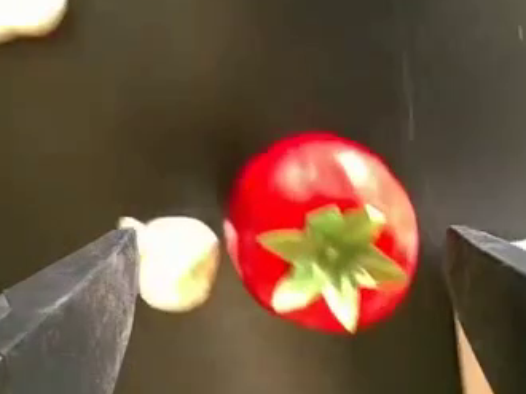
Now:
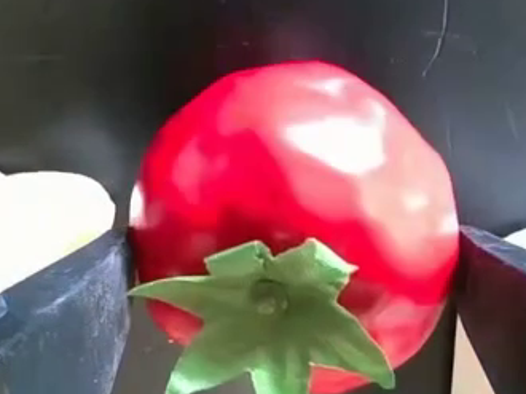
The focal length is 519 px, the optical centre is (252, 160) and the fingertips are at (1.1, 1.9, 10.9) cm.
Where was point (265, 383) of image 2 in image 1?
[331, 297]
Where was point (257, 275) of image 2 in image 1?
[325, 234]
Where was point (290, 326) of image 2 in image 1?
[338, 267]
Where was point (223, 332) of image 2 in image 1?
[304, 269]
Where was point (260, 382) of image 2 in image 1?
[328, 296]
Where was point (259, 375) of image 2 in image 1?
[327, 293]
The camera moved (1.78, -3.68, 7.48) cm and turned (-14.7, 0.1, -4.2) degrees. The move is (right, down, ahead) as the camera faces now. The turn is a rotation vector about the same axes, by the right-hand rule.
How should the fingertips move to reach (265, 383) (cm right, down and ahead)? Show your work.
In image 1: (331, 297)
Lens distortion: small
Without the rotation = (331, 297) rotated by (14.7, -0.1, 4.2) degrees = (322, 166)
Shift in y = 166 - 383 = -217 px
Pixels from centre = 166 - 160 = 6 px
Depth = (focal length × move down - pixels from centre × move ahead) / shift = (519 × (-3.68) - 6 × 7.48) / (-217) = (-1909.92 - 44.88) / (-217) = -1954.8 / (-217) = 9.0 cm
Right of the camera = (x - centre x) × depth / focal length = (265 - 252) × 9.0 / 519 = 0.2 cm
Down from the camera = (y - centre y) × depth / focal length = (383 - 160) × 9.0 / 519 = 3.9 cm
Offset = (right, down, depth) - fingertips = (0.2, 3.9, 9.0) - (1.1, 1.9, 10.9) = (-0.9, 2.0, -1.9) cm
Would closing now pinch that exact spot? maybe
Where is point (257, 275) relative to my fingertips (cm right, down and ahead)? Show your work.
In image 1: (325, 234)
Lens distortion: small
Without the rotation = (325, 234) rotated by (14.7, -0.1, 4.2) degrees = (323, 105)
Shift in y = 105 - 275 = -170 px
Pixels from centre = 105 - 160 = -55 px
Depth = (focal length × move down - pixels from centre × move ahead) / shift = (519 × (-3.68) - (-55) × 7.48) / (-170) = (-1909.92 - (-411.4)) / (-170) = -1498.52 / (-170) = 8.8 cm
Right of the camera = (x - centre x) × depth / focal length = (257 - 252) × 8.8 / 519 = 0.1 cm
Down from the camera = (y - centre y) × depth / focal length = (275 - 160) × 8.8 / 519 = 1.9 cm
Offset = (right, down, depth) - fingertips = (0.1, 1.9, 8.8) - (1.1, 1.9, 10.9) = (-1.0, 0.0, -2.1) cm
Would closing now pinch that exact spot? yes
